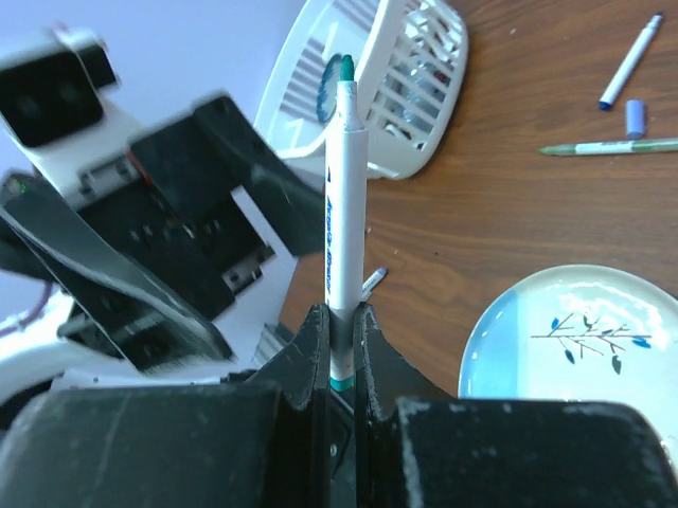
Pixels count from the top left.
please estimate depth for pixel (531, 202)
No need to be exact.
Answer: 413 mm
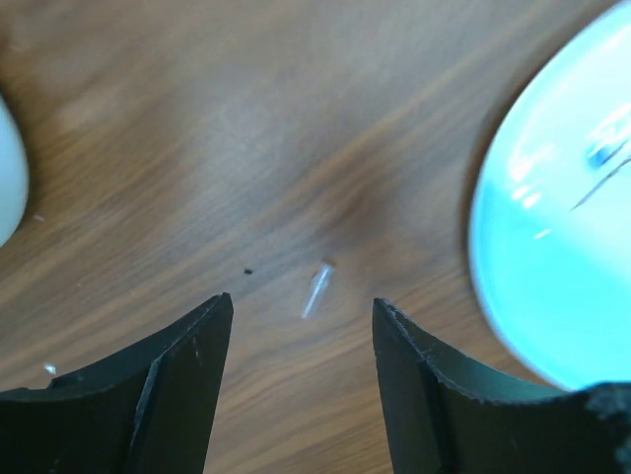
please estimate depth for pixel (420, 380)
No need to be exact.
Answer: 80 mm
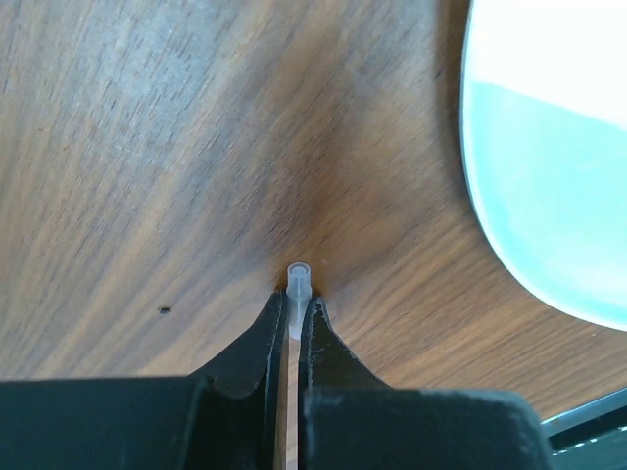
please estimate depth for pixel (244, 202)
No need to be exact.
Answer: 122 mm
